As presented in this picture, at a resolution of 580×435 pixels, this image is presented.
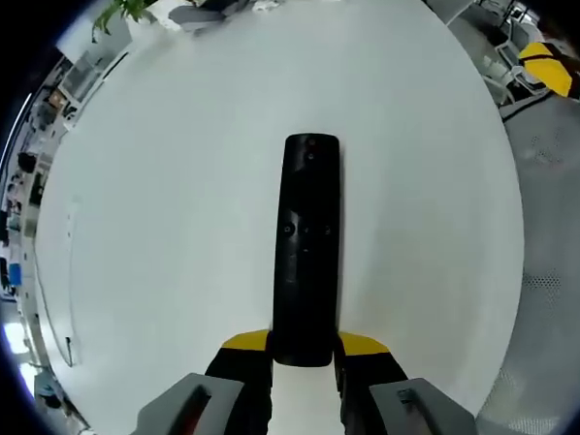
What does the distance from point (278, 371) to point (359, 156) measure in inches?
6.48

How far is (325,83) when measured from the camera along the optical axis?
0.517ft

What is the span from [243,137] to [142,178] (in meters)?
0.116

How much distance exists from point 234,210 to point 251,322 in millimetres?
78

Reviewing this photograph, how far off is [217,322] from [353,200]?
0.422 feet

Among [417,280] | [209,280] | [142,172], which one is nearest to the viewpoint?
[417,280]

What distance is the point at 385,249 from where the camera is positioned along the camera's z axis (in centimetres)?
12.2

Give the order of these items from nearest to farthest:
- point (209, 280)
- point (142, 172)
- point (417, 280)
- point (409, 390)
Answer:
1. point (409, 390)
2. point (417, 280)
3. point (209, 280)
4. point (142, 172)

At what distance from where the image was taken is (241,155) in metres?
0.152

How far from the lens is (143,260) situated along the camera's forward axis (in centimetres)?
14.8

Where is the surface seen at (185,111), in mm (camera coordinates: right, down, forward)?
(-112, -112, 176)

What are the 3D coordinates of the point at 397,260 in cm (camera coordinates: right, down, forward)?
(7.0, 2.8, 11.9)

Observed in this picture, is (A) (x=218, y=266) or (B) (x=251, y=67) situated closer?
(A) (x=218, y=266)

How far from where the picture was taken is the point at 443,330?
0.101 metres

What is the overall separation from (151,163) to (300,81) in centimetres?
16.4

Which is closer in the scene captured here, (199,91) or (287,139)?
(287,139)

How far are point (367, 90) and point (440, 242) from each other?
0.472 ft

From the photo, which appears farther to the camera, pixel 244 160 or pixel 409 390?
pixel 244 160

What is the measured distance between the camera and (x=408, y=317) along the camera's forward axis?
109 millimetres

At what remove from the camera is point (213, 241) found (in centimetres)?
14.0

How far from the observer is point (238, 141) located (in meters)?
0.155

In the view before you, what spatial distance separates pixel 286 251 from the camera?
114 mm

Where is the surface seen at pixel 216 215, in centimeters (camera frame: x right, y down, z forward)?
(-5.4, -0.2, 14.4)
